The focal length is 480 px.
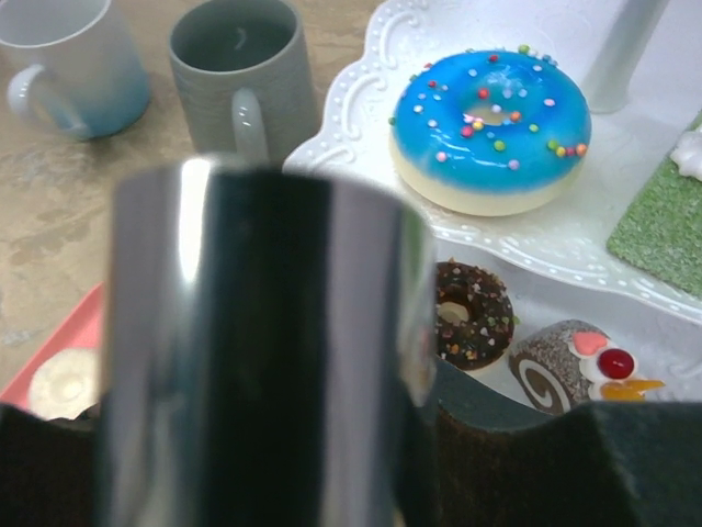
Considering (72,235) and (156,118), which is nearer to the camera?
(72,235)

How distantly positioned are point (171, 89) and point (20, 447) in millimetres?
421

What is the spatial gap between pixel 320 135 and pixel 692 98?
0.479 feet

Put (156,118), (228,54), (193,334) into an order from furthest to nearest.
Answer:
(156,118) > (228,54) > (193,334)

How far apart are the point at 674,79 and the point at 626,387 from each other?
12.9cm

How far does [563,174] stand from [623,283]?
38mm

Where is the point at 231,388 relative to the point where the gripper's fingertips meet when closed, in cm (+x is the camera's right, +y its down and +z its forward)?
(-0.3, -0.1, -8.8)

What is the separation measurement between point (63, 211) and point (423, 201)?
0.957ft

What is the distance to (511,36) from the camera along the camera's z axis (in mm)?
217

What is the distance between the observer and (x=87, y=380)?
241 millimetres

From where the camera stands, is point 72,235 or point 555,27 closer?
point 555,27

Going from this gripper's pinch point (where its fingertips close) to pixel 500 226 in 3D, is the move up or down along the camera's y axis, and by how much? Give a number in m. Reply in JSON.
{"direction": "up", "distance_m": 0.030}

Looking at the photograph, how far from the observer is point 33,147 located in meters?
0.37

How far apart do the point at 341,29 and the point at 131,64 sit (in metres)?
0.19

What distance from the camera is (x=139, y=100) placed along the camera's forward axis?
0.38 metres

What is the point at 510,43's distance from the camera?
8.48 inches

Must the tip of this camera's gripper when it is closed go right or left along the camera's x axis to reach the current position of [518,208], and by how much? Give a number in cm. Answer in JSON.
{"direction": "right", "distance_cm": 6.7}

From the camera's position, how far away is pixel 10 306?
29.8 centimetres

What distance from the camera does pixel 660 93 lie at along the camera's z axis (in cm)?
19.7

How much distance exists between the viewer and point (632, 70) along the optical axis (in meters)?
0.18

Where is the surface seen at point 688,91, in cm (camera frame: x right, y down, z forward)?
(13.2, -6.7, 19.7)

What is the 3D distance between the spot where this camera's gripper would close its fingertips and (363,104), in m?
0.10

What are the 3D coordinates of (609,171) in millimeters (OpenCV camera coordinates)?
(95, -34, 182)

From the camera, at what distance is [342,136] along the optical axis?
0.604 feet

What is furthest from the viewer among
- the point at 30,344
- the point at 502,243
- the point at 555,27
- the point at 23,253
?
the point at 23,253

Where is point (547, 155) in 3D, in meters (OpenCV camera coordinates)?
(0.060, -0.033, 0.151)

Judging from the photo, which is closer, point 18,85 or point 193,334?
point 193,334
